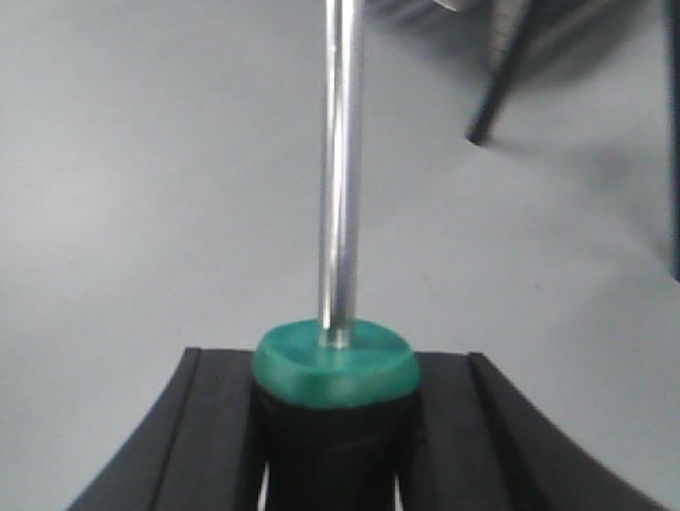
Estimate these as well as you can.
Where along the depth axis is pixel <2, 367>, counting from the camera?
[1] 1.36 m [2] 0.77 m [3] 0.44 m
Answer:
1
What distance is pixel <388, 31> from the camera at?
[1] 0.21 m [2] 0.44 m [3] 1.91 m [4] 0.91 m
Answer:
3
How far does pixel <181, 191> lie from the point of view of this shot?
[1] 1.61 m [2] 2.49 m
Answer:
1
Determine whether pixel <464, 133> or pixel <230, 393> is closer to the camera.
[1] pixel <230, 393> [2] pixel <464, 133>
Answer:
1
Check whether the distance from the camera to pixel <291, 504> is below 0.2 m.
[1] Yes [2] No
Answer:
1
